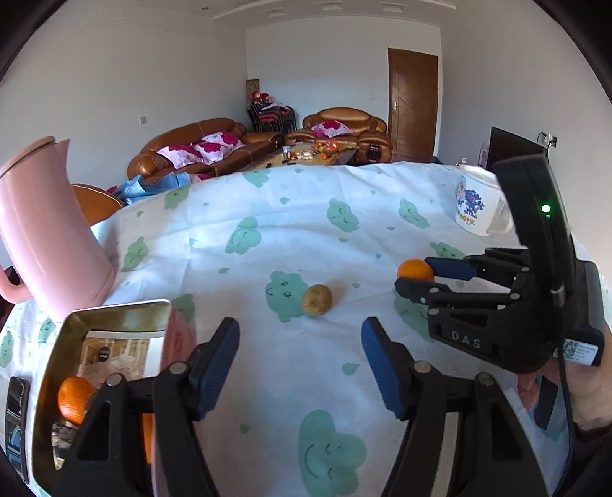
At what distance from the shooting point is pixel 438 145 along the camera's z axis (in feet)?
10.814

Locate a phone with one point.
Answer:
(15, 416)

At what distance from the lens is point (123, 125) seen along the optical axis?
1639 mm

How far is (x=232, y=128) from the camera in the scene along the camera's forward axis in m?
2.964

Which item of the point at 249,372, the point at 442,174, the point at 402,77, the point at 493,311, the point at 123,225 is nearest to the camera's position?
the point at 493,311

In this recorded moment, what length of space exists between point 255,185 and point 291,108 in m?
4.195

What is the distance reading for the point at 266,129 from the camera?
11.359 ft

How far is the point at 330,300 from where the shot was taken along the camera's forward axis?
0.201 meters

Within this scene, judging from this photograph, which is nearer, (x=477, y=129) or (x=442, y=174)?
(x=442, y=174)

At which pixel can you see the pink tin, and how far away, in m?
(114,313), 0.165 m

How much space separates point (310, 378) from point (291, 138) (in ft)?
11.286

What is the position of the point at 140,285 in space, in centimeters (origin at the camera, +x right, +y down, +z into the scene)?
(-19.8, 2.9, 24.2)

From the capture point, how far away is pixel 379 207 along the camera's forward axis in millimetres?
348

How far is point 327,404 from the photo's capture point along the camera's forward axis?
0.141 meters

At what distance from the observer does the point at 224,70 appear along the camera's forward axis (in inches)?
108.56

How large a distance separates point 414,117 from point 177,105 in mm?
3714

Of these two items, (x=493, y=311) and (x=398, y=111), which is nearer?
(x=493, y=311)

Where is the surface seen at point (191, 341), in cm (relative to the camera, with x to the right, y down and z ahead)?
(-9.2, 6.8, 17.6)

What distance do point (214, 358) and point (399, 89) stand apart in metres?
4.436
